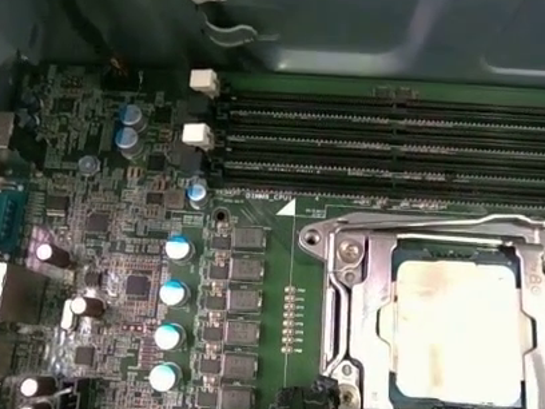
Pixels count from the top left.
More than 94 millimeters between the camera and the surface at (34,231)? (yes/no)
yes
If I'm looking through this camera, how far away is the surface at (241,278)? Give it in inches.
about 6.9 inches
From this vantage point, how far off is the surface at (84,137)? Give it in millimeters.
about 197 millimeters
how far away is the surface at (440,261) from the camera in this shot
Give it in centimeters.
about 17.5 centimeters
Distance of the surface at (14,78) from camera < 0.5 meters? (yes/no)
yes
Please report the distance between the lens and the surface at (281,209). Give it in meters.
about 0.188 meters
